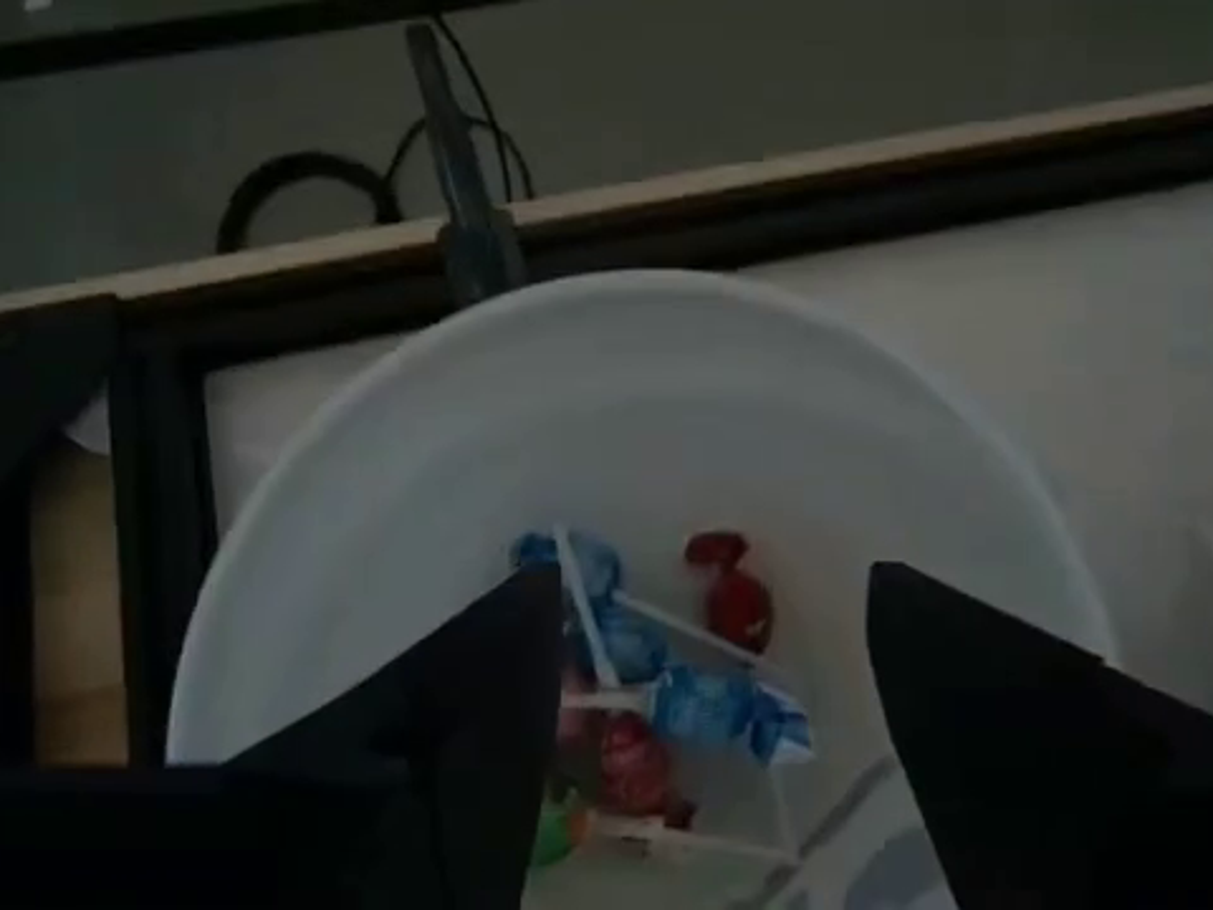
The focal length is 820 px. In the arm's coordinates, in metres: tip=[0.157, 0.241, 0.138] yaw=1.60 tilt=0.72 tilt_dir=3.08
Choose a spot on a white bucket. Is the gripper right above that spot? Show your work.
White bucket: at (638, 405)
Where the gripper would land: (661, 686)
Gap right in the image ≈ -0.008 m
Gap up in the image ≈ 0.055 m
Image right, in the arm's axes = (cos(yaw), sin(yaw)) = (cos(1.60), sin(1.60)) = (-0.029, 1.000)
Image up, in the arm's axes = (-sin(yaw), cos(yaw)) = (-1.000, -0.029)
Move = gap right × image right + gap up × image up = -0.008 × (-0.029, 1.000) + 0.055 × (-1.000, -0.029) = (-0.055, -0.010) m
New position = tip + move = (0.157, 0.241) + (-0.055, -0.010) = (0.102, 0.231) m
Distance to move = √((-0.055)² + (-0.010)²) = 0.056 m
Lined up (within 0.02 m)? 0.056 ≥ 0.02, so no
